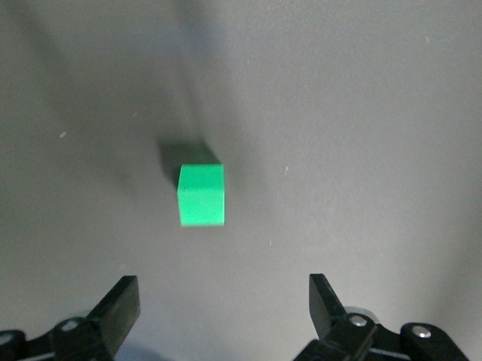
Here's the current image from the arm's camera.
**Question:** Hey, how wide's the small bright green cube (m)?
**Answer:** 0.034 meters

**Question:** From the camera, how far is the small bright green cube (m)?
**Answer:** 0.228 meters

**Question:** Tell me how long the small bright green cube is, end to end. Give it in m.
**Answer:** 0.050 meters

